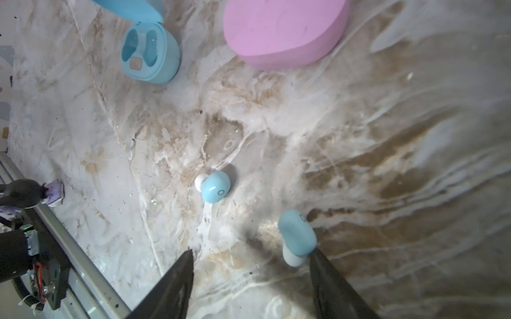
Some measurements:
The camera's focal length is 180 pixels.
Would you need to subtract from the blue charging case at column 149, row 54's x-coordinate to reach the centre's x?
No.
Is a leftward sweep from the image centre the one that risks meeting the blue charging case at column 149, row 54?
Yes.
